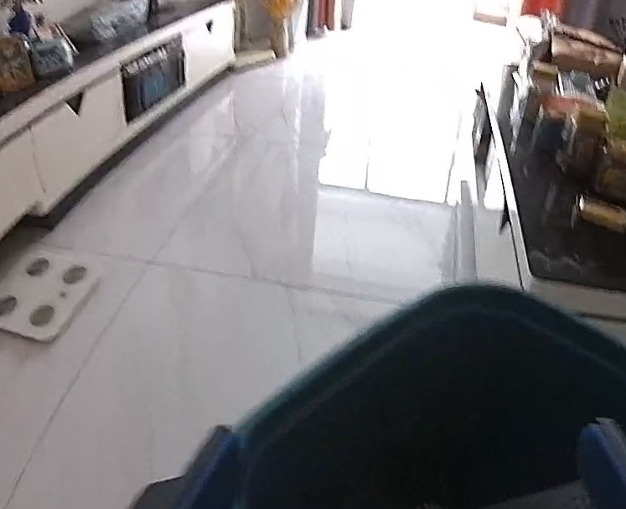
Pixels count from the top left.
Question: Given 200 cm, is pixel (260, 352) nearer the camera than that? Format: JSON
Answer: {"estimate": true}

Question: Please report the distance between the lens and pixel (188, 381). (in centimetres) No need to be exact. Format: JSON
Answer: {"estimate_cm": 104}

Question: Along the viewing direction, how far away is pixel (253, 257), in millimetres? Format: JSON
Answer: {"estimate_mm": 1394}

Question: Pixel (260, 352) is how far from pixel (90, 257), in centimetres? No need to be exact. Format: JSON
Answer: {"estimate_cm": 61}

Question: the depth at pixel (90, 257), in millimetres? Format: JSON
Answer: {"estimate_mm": 1371}

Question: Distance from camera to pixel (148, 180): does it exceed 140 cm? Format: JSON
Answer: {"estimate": true}

